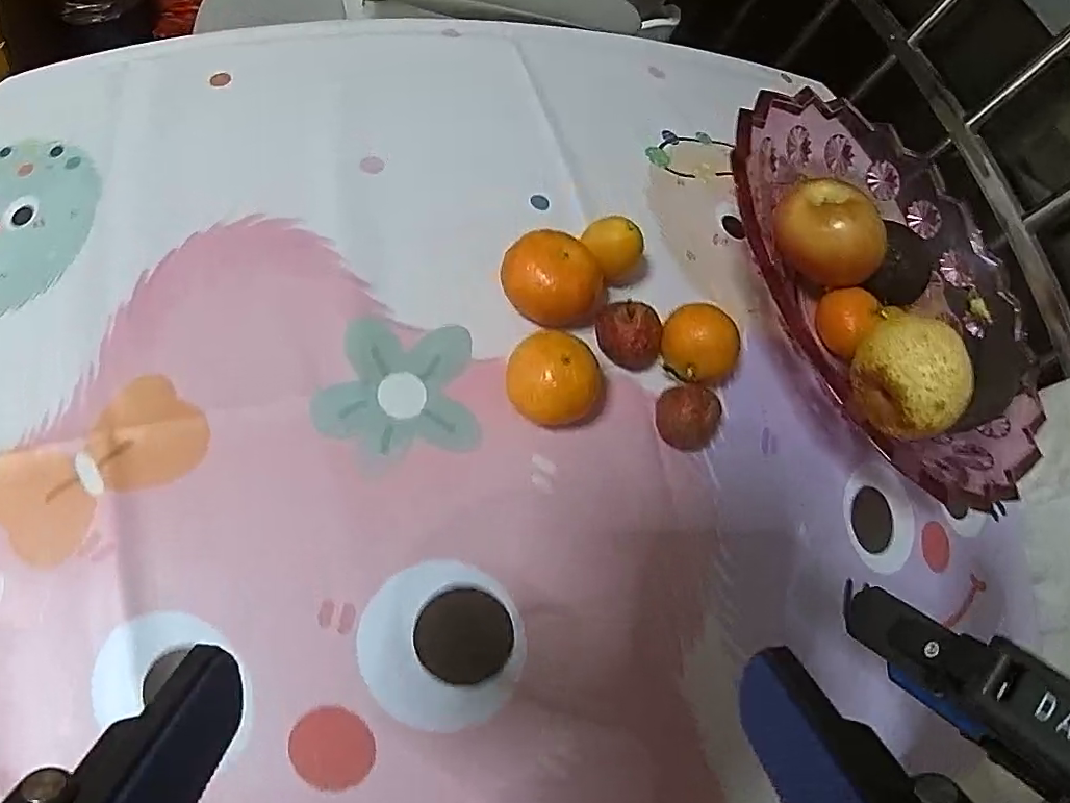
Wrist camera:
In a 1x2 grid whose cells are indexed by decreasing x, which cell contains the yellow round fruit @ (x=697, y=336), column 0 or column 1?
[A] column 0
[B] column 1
[A]
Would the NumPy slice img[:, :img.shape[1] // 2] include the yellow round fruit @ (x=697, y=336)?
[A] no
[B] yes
[A]
